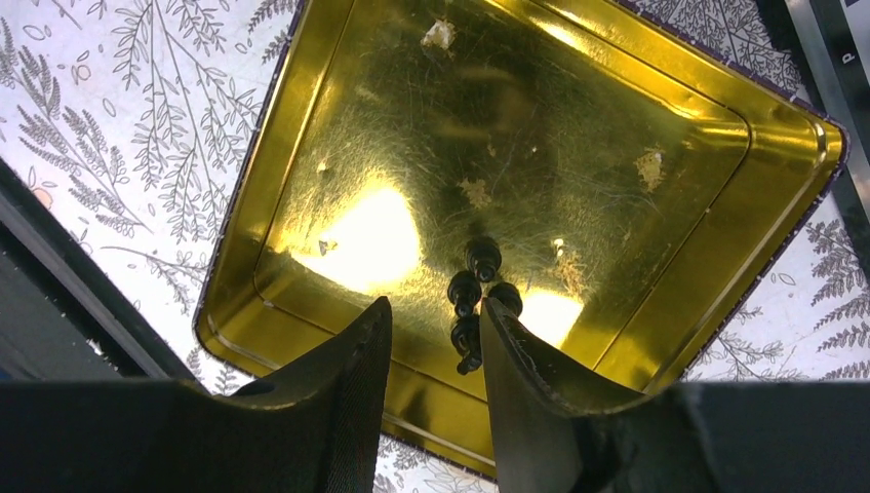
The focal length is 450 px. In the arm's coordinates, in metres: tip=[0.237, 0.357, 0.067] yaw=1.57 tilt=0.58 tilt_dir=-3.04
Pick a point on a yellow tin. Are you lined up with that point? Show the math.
Yellow tin: pixel (308, 123)
Where the gripper would land: (446, 254)
Offset right in the picture: about -0.059 m
Offset up in the picture: about 0.059 m
Picture right, in the arm's axes = (cos(yaw), sin(yaw)) = (cos(1.57), sin(1.57)) = (0.001, 1.000)
Picture up, in the arm's axes = (-sin(yaw), cos(yaw)) = (-1.000, 0.001)
Move = offset right * picture right + offset up * picture up = -0.059 * (0.001, 1.000) + 0.059 * (-1.000, 0.001) = (-0.059, -0.059) m
New position = tip + move = (0.237, 0.357) + (-0.059, -0.059) = (0.178, 0.298) m
Length of the move = sqrt((-0.059)^2 + (-0.059)^2) = 0.083 m
Lined up (within 0.02 m)? 0.083 >= 0.02, so no
